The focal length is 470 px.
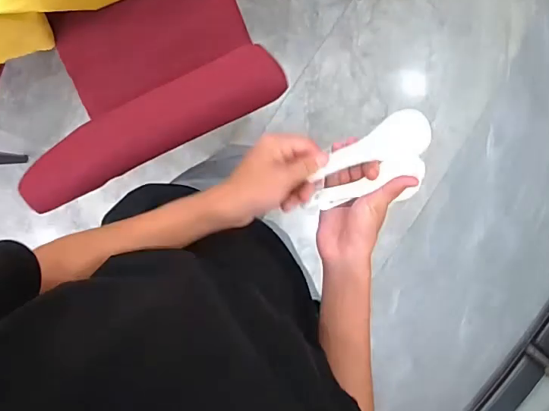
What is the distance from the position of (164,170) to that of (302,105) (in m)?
0.489

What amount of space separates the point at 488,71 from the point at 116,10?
126.5cm

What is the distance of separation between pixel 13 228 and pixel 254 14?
45.59 inches

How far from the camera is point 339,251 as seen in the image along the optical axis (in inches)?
19.21

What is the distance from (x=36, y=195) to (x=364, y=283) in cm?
42.9

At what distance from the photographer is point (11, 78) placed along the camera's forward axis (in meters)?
1.410

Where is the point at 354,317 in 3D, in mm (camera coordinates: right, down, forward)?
(85, 120, 484)

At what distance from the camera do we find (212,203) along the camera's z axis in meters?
0.435

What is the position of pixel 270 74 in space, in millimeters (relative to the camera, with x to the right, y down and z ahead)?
(-5, -169, 593)

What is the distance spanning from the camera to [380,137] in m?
0.471

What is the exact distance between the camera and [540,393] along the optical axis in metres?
1.471

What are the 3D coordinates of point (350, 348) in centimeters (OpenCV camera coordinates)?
(8.2, 15.5, 48.5)

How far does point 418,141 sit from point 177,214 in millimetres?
248

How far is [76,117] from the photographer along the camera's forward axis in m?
1.408

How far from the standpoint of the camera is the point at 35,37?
3.244ft

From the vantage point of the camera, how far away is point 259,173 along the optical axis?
0.441 meters

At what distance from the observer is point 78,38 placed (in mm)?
954
